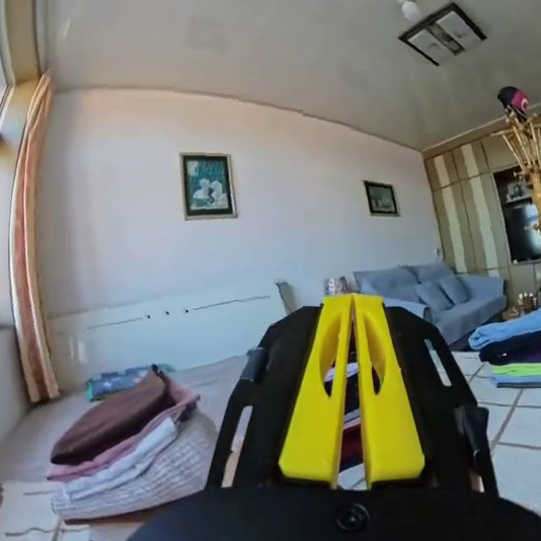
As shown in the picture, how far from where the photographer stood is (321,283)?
2.979 m

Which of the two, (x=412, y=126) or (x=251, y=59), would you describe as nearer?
(x=251, y=59)

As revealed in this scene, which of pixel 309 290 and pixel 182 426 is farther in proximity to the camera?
pixel 309 290

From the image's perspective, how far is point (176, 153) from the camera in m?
2.574

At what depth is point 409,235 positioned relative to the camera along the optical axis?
373.8 cm

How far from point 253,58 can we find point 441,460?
10.276 feet

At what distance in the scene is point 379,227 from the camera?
137.32 inches

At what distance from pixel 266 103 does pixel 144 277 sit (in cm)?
233.8

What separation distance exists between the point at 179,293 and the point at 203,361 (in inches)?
23.47

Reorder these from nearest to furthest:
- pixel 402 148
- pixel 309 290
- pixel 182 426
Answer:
pixel 182 426 → pixel 309 290 → pixel 402 148

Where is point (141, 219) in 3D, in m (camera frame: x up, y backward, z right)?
(0.446, -2.361, -1.122)

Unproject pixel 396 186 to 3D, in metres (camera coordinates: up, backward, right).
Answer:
(1.262, -3.777, 1.781)

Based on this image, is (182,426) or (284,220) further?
(284,220)

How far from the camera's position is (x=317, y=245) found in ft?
9.981

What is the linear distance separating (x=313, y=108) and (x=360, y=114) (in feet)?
2.158

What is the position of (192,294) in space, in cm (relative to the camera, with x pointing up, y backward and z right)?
(-19.1, -240.2, -66.3)

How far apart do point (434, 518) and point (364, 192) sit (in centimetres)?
376.3

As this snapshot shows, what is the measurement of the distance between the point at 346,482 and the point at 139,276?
87.27 inches

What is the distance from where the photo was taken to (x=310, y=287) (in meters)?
2.916

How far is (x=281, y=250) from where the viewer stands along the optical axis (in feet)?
9.360

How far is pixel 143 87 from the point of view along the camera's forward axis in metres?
2.507

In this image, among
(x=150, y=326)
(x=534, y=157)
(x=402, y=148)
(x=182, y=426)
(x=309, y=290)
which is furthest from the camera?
(x=402, y=148)

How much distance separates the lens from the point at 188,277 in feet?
8.027
